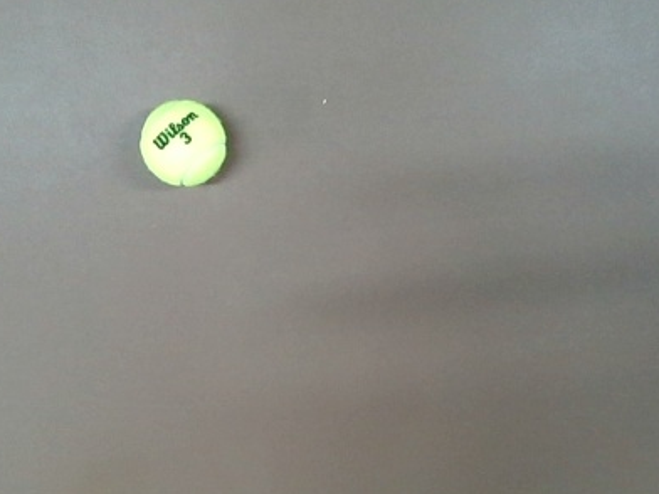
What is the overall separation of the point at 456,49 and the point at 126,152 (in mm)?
292

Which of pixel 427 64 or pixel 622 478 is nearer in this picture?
pixel 427 64

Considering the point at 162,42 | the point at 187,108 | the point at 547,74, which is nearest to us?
the point at 187,108

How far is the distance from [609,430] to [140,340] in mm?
463

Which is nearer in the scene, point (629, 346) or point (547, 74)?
point (547, 74)

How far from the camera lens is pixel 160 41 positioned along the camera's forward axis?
1.797ft

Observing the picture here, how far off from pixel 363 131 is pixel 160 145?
17.6cm

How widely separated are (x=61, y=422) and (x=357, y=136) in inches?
15.11

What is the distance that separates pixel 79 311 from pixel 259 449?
0.22m

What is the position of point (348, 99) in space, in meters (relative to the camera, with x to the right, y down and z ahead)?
(0.015, -0.124, 0.571)

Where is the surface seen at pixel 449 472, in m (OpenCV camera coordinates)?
(0.119, 0.225, 0.639)

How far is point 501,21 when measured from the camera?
1.876 feet

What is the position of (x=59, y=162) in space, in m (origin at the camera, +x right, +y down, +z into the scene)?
(-0.234, -0.073, 0.555)

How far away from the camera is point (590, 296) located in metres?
0.62

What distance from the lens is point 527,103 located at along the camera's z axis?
0.59 metres

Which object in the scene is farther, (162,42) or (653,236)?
(653,236)

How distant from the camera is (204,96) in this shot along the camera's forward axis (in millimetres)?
559

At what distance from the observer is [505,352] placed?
2.043ft

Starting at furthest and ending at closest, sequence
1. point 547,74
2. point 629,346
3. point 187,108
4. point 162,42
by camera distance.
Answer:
1. point 629,346
2. point 547,74
3. point 162,42
4. point 187,108

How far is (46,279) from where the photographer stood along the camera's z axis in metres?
0.57

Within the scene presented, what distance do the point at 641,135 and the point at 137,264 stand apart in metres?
0.46

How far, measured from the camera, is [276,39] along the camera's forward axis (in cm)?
55.7

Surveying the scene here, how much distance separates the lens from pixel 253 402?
0.61 metres
